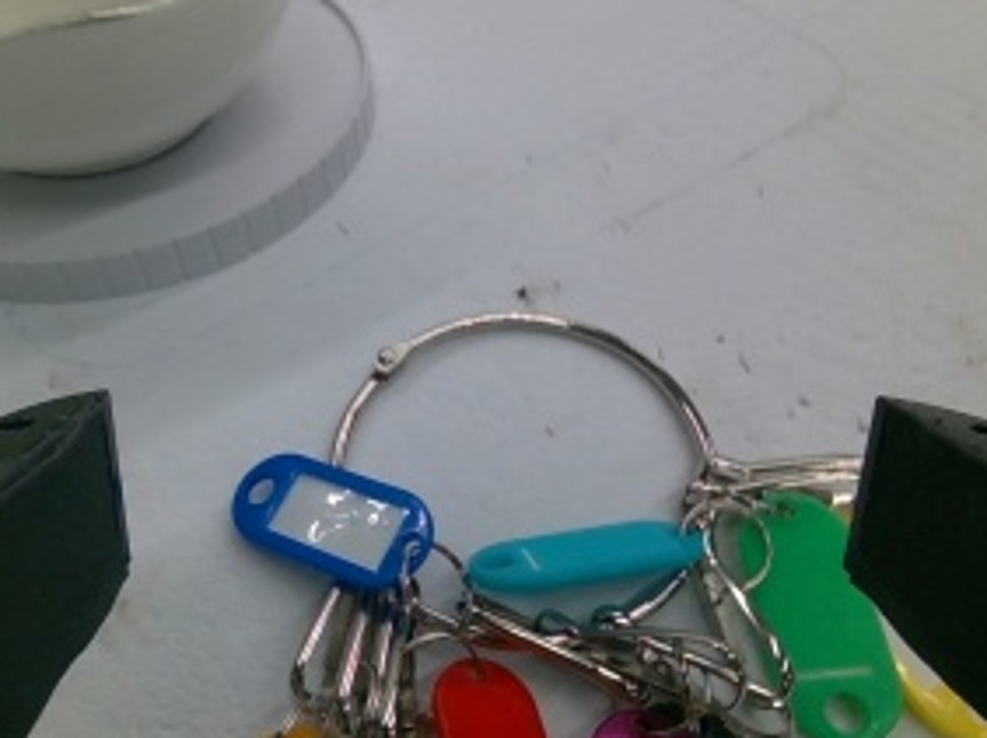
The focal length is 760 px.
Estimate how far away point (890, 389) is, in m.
0.186
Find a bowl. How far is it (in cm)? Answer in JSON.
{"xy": [47, 68], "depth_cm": 16.3}
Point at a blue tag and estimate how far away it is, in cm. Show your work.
Position in the image: (323, 515)
Opposite edges: (313, 565), (353, 472)
Size in pixels = sqrt((353 - 313)^2 + (565 - 472)^2) = 101 px
Physical size ≈ 2.1 cm
Distance = focal length * physical size / size in pixels = 760 * 2.1 / 101 = 15.8 cm
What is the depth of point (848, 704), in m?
0.140
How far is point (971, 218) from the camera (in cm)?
22.0
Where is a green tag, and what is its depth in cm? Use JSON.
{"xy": [820, 613], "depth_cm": 14.6}
